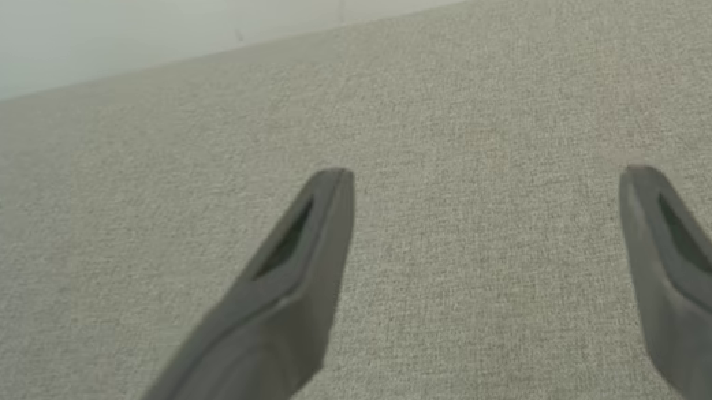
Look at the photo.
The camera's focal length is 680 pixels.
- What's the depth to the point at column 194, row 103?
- roughly 39.5 cm
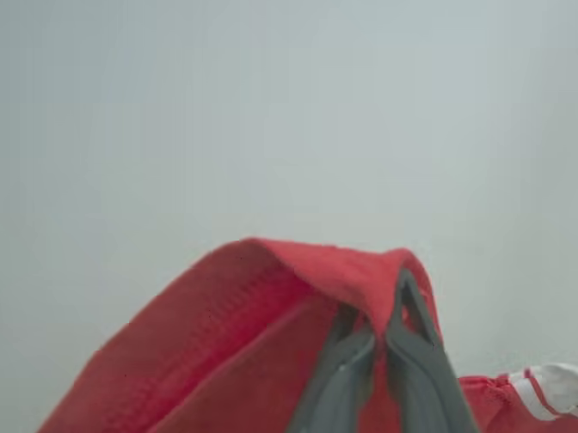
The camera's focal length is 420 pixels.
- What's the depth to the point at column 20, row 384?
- roughly 32.6 cm
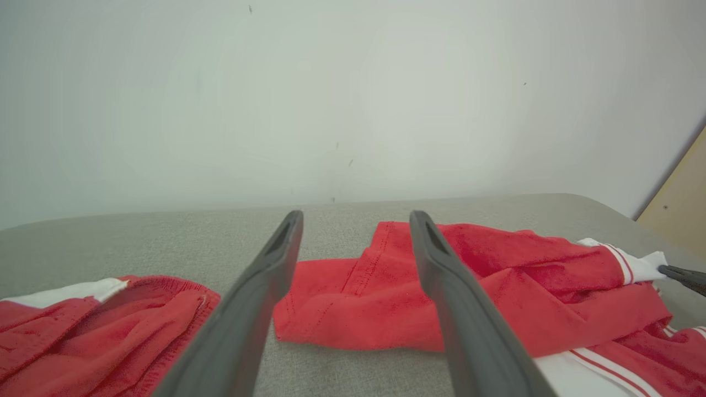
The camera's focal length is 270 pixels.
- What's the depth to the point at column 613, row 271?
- roughly 24.5 cm
